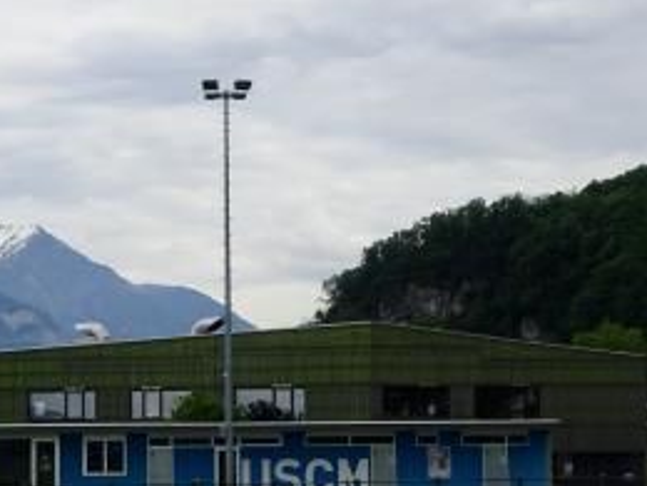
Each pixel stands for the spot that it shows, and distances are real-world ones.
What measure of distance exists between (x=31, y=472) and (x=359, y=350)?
47.1ft

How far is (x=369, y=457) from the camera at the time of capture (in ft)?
237

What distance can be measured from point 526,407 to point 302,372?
9.53 m

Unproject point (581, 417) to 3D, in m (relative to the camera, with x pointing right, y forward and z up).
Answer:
(10.66, 78.32, -7.24)

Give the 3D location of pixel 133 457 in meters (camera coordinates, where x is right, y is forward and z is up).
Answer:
(-7.20, 70.48, -8.11)

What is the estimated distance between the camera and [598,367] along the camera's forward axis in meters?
78.6

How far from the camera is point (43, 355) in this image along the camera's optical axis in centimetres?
7605

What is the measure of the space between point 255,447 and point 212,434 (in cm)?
179

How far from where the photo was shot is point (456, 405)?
76376mm

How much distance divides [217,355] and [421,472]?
10.2 meters

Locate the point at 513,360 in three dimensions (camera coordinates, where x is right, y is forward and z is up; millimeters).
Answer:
(7810, 77542, -4821)

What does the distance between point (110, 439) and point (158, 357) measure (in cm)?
696

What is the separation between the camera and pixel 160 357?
76.9m

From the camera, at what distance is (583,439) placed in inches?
3090

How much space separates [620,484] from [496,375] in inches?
288

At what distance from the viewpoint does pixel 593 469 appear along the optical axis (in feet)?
258

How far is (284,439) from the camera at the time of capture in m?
71.3

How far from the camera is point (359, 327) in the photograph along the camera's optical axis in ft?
250
